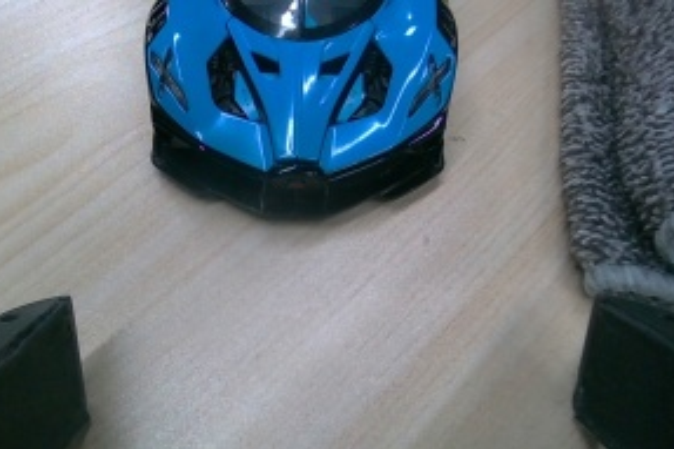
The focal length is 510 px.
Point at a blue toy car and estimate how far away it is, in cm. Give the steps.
Pixel: (304, 85)
Edge pixels: (153, 108), (447, 108)
Apparent size = 447 - 153 = 294 px
True size ~ 6.4 cm
Depth = focal length * true size / apparent size = 510 * 6.4 / 294 = 11.1 cm
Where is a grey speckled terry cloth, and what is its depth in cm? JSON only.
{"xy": [642, 229], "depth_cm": 10.8}
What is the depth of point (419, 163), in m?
0.114
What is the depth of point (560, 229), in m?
0.118
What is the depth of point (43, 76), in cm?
14.1
